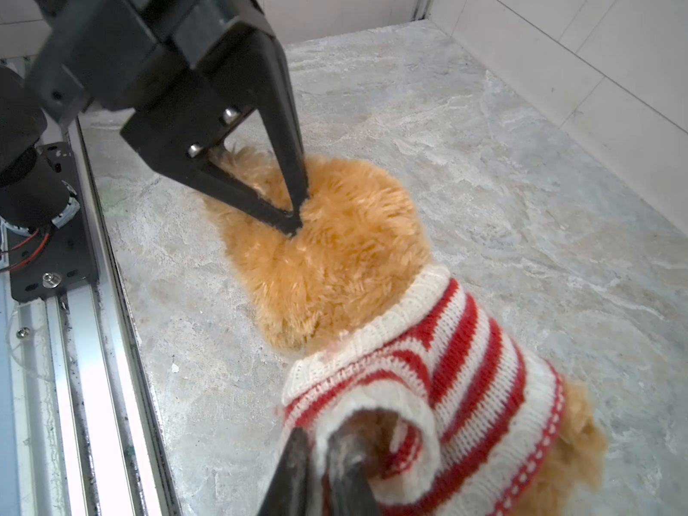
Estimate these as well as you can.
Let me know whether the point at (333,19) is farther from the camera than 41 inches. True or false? False.
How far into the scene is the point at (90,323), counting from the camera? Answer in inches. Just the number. 9.9
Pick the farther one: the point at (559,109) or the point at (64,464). point at (559,109)
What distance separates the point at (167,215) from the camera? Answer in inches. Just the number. 12.9
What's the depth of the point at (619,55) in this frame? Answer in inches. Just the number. 20.1
